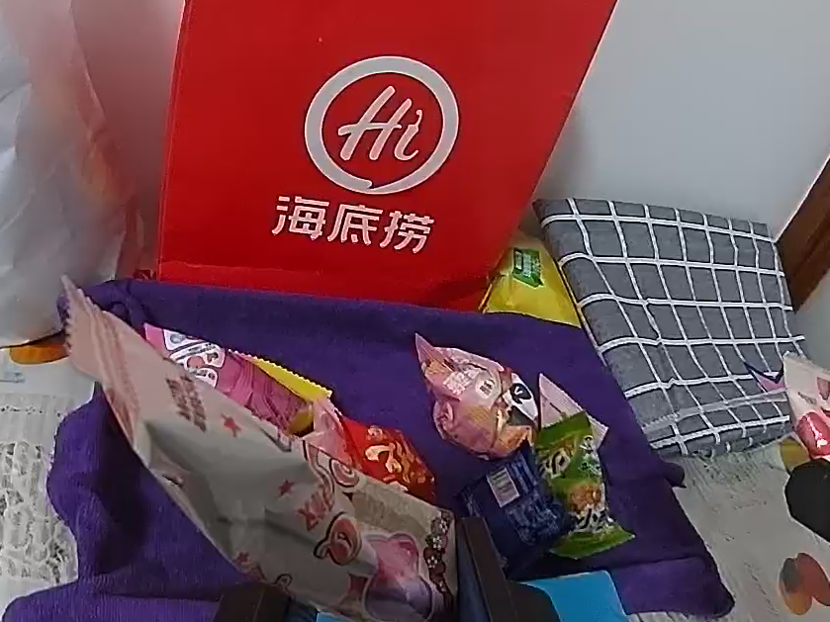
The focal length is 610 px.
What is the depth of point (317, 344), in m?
0.38
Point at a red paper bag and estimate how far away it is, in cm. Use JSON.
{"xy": [374, 109], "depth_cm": 29.7}
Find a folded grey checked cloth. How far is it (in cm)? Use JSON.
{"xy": [681, 297], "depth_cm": 50.0}
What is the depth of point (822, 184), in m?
0.56
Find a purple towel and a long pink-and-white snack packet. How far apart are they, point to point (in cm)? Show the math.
Purple towel: at (374, 346), depth: about 39.5 cm
Long pink-and-white snack packet: at (245, 475), depth: about 8.6 cm
Offset across the image: about 3.8 cm
Depth offset = 39.5 - 8.6 = 30.9 cm
Straight-line distance = sqrt(offset across the image^2 + depth offset^2) = sqrt(3.8^2 + 30.9^2) = 31.1 cm
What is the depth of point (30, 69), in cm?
21.1
